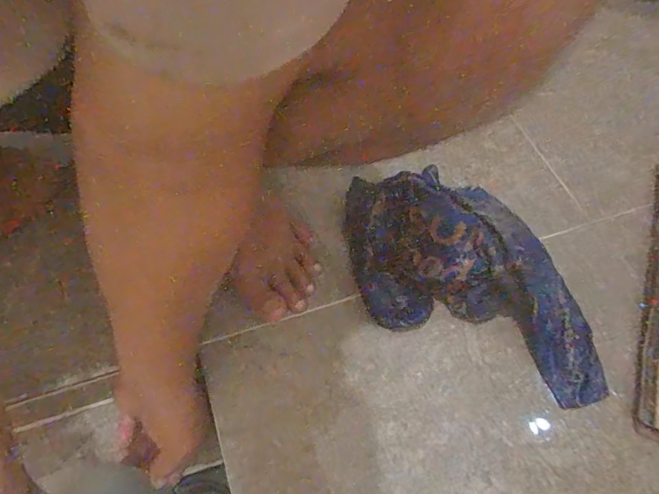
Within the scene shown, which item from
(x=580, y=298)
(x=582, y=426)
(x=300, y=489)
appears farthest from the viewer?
(x=580, y=298)

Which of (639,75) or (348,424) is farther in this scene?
(639,75)

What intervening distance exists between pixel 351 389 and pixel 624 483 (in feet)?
0.90

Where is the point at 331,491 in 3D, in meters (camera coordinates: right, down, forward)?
(0.002, 0.224, 0.413)

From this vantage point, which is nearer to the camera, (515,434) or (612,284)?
(515,434)

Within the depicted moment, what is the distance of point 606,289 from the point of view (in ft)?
1.75

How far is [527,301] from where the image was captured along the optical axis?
47.3 cm

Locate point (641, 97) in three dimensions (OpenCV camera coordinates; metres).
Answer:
(0.496, -0.238, 0.716)

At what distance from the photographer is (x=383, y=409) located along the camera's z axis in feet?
1.48

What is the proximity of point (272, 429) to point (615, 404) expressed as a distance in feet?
1.16

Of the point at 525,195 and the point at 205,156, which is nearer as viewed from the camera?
the point at 205,156

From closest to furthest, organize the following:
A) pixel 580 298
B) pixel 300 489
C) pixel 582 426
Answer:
pixel 300 489 → pixel 582 426 → pixel 580 298

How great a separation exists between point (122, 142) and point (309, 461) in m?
0.35

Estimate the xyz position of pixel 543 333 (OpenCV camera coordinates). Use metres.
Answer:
(0.228, 0.092, 0.479)

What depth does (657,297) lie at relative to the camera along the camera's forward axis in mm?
533

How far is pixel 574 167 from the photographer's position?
2.076ft

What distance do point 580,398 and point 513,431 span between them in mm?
85

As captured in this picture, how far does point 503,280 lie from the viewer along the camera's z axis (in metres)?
0.46

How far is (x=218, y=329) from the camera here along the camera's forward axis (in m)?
0.46

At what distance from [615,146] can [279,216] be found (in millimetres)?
520

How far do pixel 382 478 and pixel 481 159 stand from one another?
425mm

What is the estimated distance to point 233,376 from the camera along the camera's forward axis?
45.3cm

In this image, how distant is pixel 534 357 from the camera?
1.584 feet
